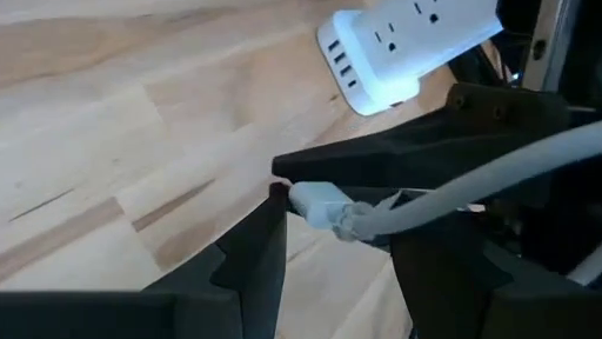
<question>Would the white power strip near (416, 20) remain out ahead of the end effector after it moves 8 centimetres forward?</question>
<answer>Yes.</answer>
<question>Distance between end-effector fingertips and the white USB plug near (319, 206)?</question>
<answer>1.2 centimetres.</answer>
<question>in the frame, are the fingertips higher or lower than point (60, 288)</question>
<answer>Higher.</answer>
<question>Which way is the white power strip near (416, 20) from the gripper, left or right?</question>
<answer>Right.</answer>
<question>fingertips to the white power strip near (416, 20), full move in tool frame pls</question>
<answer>Right by 6.5 centimetres, up by 4.5 centimetres, forward by 17.9 centimetres.</answer>
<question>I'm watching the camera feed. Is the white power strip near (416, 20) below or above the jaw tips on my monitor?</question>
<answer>Above.</answer>
